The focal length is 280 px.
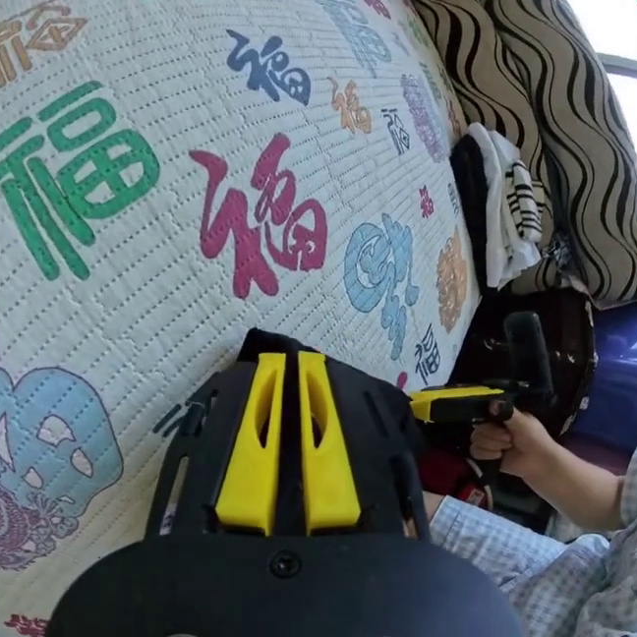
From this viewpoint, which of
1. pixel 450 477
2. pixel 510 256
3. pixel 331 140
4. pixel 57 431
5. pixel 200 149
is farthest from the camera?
pixel 450 477

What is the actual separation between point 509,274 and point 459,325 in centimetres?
19.7

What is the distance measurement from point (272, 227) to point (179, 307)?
7.1 centimetres

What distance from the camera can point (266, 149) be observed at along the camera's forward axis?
0.148 m

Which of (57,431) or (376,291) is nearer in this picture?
(57,431)

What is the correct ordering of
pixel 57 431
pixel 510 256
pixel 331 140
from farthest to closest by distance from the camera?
pixel 510 256 > pixel 331 140 > pixel 57 431

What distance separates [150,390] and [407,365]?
0.856ft

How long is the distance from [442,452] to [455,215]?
0.732 meters

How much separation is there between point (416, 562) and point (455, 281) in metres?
0.422

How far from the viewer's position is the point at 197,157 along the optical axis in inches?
4.71

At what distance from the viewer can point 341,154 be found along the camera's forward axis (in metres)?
0.194

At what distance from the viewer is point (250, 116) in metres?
0.137

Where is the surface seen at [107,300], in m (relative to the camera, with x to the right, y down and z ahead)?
(-0.091, -0.010, 0.098)

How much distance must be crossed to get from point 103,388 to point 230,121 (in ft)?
0.506

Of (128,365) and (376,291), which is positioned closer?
(128,365)

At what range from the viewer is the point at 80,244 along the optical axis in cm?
8.7

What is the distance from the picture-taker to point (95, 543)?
0.085 metres

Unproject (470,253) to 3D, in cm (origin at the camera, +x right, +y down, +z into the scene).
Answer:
(28.2, -12.5, 46.7)

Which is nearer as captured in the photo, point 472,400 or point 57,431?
point 57,431

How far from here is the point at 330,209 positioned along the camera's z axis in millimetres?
190

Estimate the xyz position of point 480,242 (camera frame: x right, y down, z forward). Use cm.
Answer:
(30.7, -14.9, 47.0)

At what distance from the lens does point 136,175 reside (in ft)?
0.330

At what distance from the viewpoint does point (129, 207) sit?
101 millimetres
